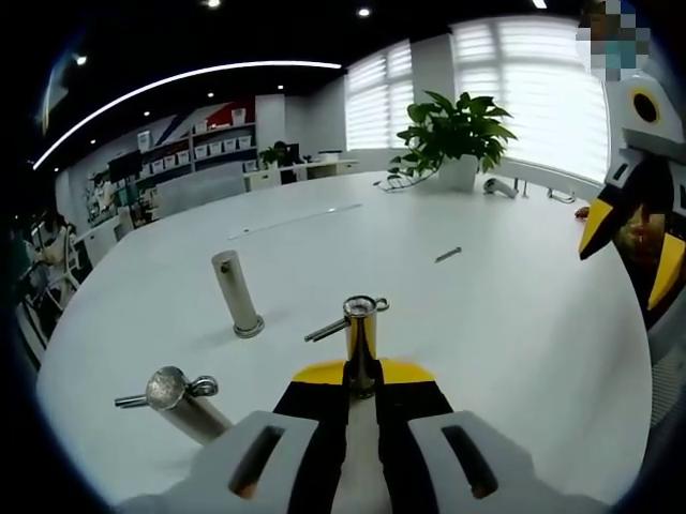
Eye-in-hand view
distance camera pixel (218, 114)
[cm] Around 350.4cm.
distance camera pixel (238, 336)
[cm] Around 15.0cm.
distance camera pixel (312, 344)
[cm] Around 14.8cm.
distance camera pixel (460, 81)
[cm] Around 175.7cm.
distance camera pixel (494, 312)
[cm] Around 16.4cm.
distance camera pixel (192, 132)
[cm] Around 322.0cm.
